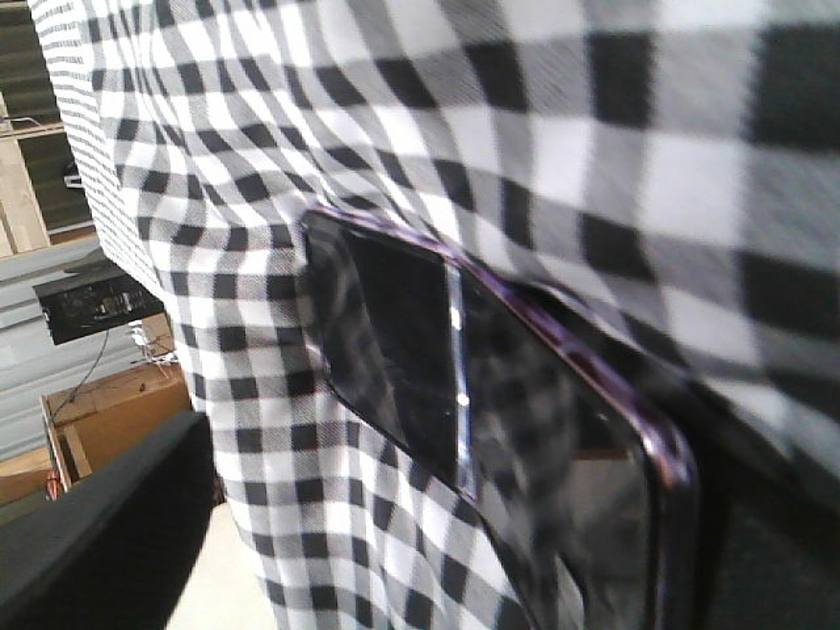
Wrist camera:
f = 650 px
1. What is the separation between the fingertips and the phone, in cm?
2.9 centimeters, roughly.
